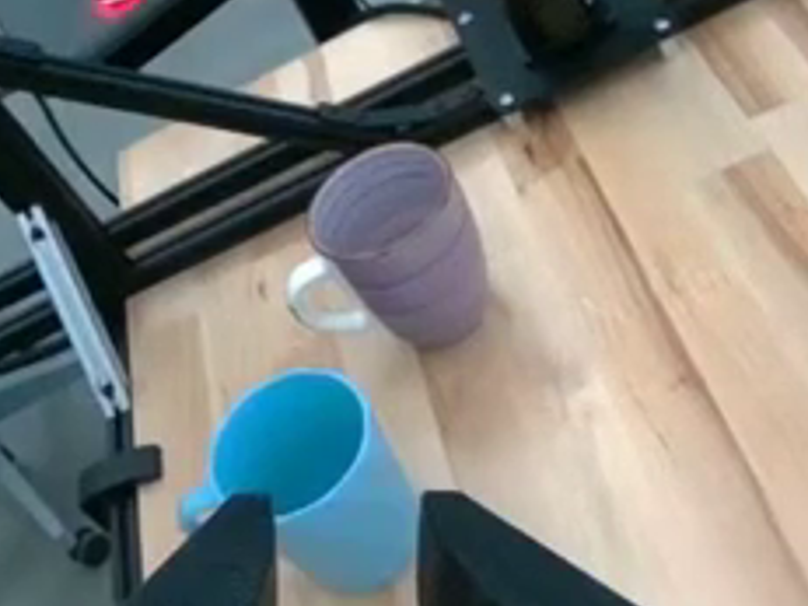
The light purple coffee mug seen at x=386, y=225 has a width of 9.8 cm.
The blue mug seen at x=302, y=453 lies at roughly 59.9 cm from the camera.
